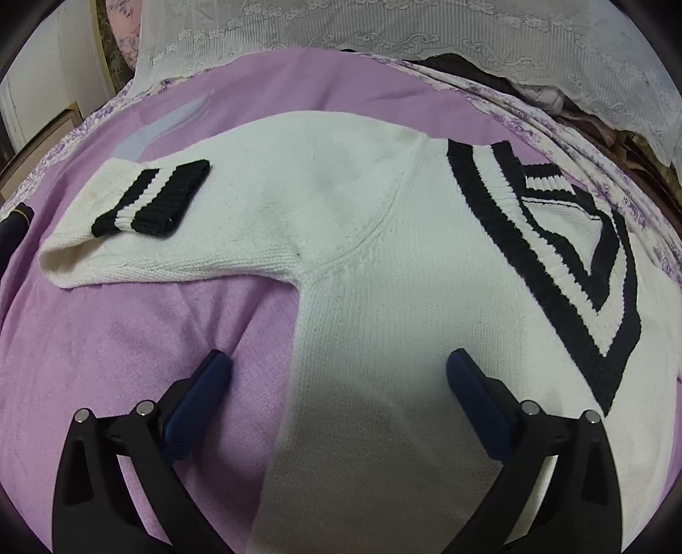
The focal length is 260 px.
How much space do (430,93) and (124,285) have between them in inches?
15.09

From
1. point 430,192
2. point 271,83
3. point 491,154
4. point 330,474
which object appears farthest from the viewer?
point 271,83

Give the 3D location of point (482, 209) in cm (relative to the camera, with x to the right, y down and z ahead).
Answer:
(9.0, -4.4, 14.4)

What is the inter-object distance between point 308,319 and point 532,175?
0.758 feet

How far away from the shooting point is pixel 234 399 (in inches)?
3.51

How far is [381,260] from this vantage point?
0.120m

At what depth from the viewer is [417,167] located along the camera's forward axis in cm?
16.3

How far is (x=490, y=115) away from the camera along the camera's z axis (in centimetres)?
25.5

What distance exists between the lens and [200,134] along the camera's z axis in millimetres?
189

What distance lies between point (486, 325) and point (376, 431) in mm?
66

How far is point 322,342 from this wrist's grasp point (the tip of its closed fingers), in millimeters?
33

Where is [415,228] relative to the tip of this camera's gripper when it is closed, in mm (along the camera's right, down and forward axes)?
(40, -62, 2)

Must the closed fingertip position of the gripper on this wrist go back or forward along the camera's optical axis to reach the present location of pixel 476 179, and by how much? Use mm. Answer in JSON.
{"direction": "forward", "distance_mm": 31}

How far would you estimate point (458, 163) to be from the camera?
0.564ft

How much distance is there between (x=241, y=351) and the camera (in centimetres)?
10.0

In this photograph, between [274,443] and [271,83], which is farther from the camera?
[271,83]

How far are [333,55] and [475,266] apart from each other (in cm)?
43.9

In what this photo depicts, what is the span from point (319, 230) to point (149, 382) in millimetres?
108

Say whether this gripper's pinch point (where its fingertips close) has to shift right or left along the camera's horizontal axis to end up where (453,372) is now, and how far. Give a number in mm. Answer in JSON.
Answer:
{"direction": "right", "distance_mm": 45}

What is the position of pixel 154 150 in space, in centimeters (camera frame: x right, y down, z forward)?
(-16.6, -11.7, 17.2)

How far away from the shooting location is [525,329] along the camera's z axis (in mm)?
101

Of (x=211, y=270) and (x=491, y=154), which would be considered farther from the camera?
(x=491, y=154)

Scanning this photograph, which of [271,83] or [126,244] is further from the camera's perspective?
[271,83]

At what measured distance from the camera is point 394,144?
17.4 centimetres

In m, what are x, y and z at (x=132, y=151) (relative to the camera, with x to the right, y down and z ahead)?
(-0.227, -0.142, 0.196)

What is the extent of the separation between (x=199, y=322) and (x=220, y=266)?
0.090 feet

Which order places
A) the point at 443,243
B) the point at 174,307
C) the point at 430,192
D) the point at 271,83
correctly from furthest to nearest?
the point at 271,83, the point at 430,192, the point at 443,243, the point at 174,307
